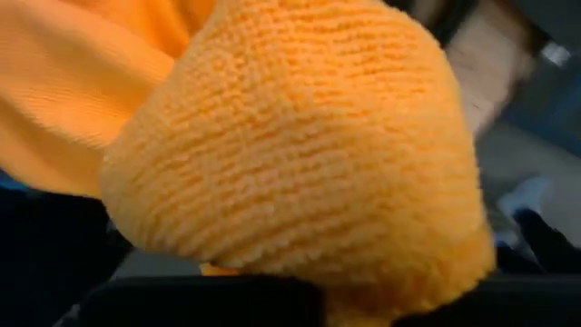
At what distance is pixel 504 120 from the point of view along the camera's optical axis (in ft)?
1.14

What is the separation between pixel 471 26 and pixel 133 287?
32.5 centimetres

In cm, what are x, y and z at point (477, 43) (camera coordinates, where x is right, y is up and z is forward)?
(17.0, 11.4, 27.5)

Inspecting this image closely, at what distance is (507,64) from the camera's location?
0.29 metres

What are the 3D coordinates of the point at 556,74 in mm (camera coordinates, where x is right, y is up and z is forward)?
(283, 97, 319)

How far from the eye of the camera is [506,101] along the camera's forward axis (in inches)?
12.82

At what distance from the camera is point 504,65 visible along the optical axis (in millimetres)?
294

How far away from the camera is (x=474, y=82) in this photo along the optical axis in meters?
0.30

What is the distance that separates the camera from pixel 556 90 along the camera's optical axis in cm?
33.1

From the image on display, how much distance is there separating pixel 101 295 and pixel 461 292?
43 millimetres

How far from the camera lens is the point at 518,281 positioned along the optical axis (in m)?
0.04

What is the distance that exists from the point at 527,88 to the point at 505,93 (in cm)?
3.3

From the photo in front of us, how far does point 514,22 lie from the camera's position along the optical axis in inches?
10.77

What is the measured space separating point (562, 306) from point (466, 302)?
12mm

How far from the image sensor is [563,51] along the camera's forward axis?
0.30 m

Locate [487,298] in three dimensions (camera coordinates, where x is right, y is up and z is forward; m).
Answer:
(0.023, -0.016, 0.035)

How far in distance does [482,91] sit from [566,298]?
12.98 inches
